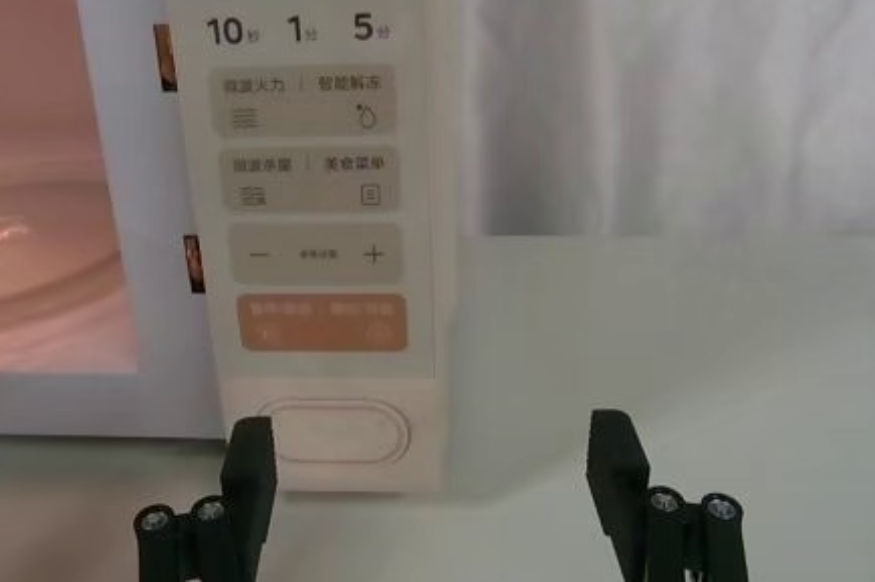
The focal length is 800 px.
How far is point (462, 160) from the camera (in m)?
0.62
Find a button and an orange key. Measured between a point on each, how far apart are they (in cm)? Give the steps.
Button: at (333, 431), depth ≈ 29.2 cm
Orange key: at (325, 321), depth ≈ 27.5 cm
Offset across the image ≈ 4.4 cm
Depth offset = 29.2 - 27.5 = 1.7 cm
Distance = √(offset across the image² + depth offset²) = √(4.4² + 1.7²) = 4.7 cm
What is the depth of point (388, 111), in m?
0.25
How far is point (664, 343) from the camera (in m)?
0.41
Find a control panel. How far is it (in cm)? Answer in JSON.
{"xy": [299, 190], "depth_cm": 25.9}
